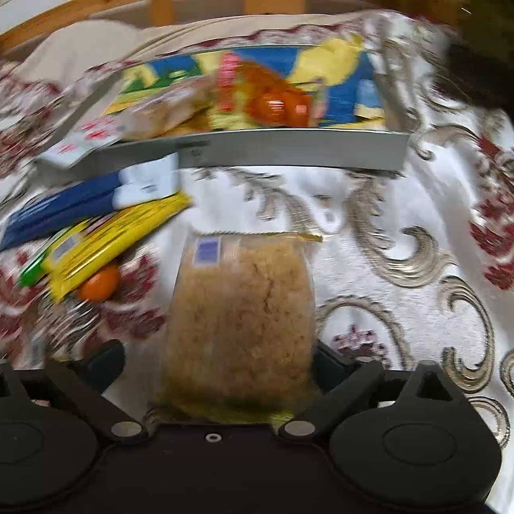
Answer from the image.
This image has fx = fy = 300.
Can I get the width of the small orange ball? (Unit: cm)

1.8 cm

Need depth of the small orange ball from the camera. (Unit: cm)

17.7 cm

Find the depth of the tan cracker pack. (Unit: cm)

13.5 cm

